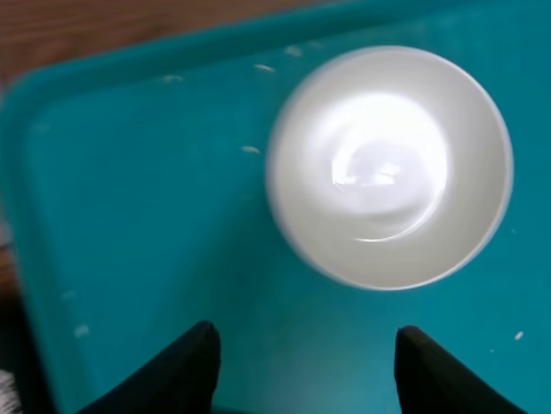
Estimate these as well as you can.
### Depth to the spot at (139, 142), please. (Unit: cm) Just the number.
22.7

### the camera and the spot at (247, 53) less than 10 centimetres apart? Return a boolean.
False

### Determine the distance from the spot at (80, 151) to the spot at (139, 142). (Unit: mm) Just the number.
36

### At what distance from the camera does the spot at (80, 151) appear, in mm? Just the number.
231

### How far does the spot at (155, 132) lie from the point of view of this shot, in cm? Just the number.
22.6

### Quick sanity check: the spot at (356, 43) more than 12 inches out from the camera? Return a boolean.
False

